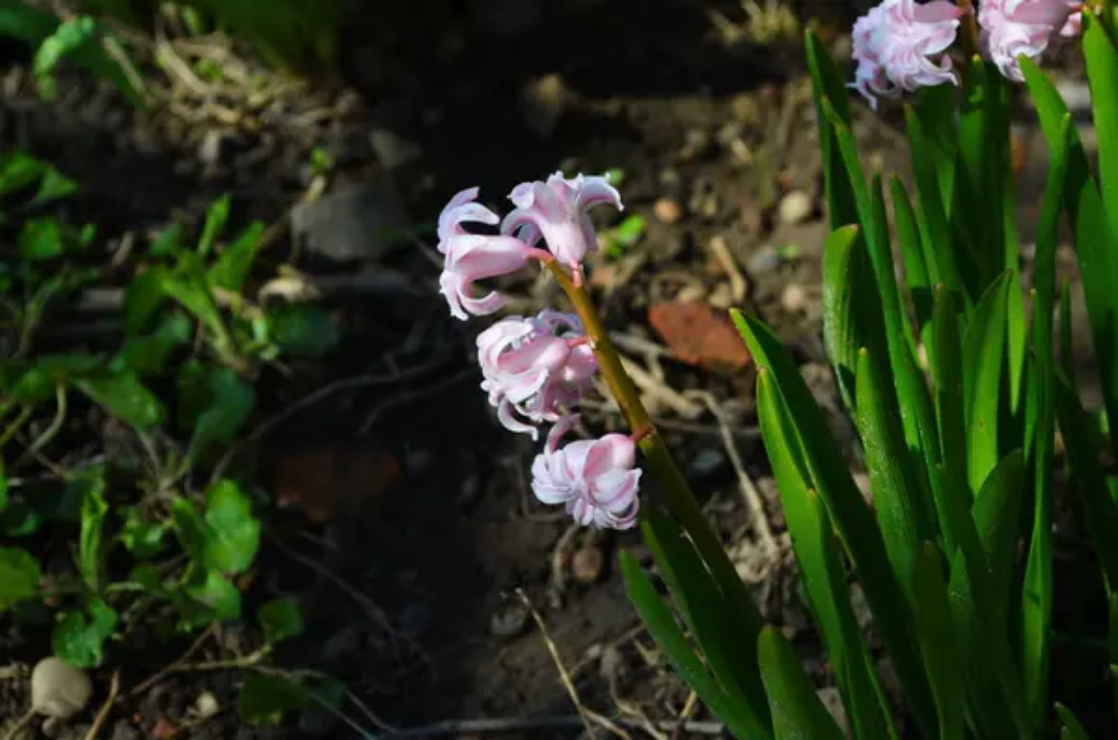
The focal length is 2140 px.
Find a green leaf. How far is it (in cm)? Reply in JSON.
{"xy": [1044, 448], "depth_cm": 74.0}
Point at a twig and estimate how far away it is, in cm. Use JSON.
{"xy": [742, 474], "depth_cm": 96.6}
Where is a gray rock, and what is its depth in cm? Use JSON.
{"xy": [353, 222], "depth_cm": 113.3}
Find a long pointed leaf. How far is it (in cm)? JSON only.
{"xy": [846, 513], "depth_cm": 72.5}
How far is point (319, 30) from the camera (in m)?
1.23
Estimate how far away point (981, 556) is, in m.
0.68
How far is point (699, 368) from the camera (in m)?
1.04
